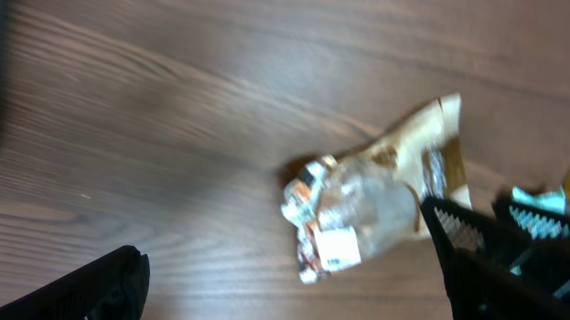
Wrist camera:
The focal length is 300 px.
the point at <257, 233> → the bag at pixel <376, 204> length (inches)	5
the point at <168, 170> observed depth (inches)	11
measured depth of the bag at pixel <376, 204> (inches)	12
